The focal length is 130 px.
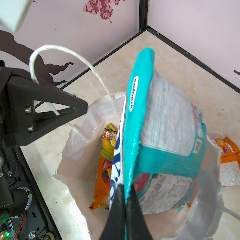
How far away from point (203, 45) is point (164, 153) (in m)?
0.595

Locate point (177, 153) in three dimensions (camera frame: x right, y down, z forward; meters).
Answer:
(0.044, 0.024, 0.103)

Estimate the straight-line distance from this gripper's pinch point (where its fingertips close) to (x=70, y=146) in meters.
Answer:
0.130

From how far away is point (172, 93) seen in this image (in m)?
0.113

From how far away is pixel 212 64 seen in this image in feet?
1.724

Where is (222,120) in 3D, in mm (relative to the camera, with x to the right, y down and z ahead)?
(345, 0, 440)

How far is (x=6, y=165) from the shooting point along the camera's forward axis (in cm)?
44.5

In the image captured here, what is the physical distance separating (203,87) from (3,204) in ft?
2.130

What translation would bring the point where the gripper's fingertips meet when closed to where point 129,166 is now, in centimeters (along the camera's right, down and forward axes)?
(0.3, -2.1, -1.6)

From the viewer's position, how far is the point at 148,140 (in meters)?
0.089

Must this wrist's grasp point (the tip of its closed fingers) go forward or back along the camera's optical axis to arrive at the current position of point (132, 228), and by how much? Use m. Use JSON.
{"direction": "back", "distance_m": 0.036}

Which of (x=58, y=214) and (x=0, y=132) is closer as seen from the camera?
(x=0, y=132)

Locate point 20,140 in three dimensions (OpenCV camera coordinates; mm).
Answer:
(-104, 20, 146)

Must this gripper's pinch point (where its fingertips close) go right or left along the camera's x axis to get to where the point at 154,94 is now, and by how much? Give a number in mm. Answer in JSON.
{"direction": "right", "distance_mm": 24}

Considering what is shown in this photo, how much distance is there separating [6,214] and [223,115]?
64.4 centimetres

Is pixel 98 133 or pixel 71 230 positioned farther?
pixel 71 230

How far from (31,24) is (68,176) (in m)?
0.445

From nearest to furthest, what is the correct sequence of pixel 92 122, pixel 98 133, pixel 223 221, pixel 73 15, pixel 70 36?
1. pixel 92 122
2. pixel 98 133
3. pixel 223 221
4. pixel 73 15
5. pixel 70 36

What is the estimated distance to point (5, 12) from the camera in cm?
9.7

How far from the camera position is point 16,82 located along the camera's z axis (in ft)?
0.410

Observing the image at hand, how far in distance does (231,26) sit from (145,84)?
0.536 metres

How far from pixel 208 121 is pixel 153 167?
44.8cm

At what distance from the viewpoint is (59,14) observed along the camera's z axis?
431mm

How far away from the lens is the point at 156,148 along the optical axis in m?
0.092

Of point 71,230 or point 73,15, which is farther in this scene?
point 73,15

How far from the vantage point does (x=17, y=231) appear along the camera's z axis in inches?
14.55

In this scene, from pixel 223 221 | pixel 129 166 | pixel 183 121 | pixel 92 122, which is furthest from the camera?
pixel 223 221
